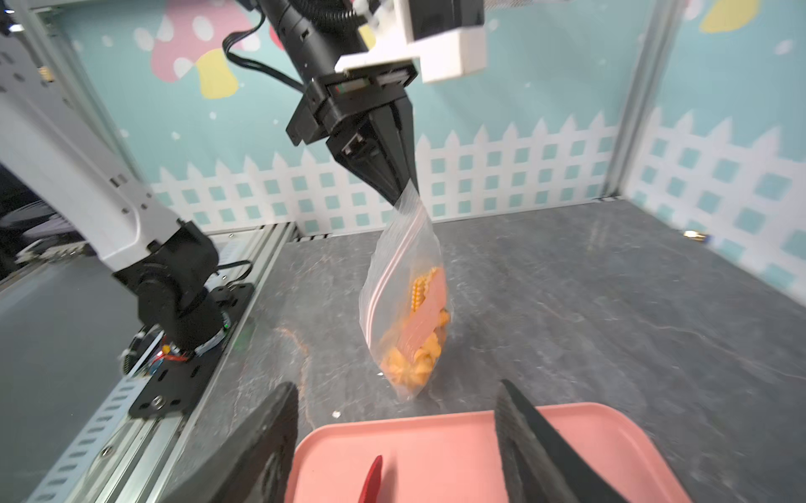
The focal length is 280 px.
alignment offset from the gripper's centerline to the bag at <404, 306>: 0.4 cm to the right / 4.9 cm down.
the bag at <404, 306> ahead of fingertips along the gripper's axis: 11.1 cm.
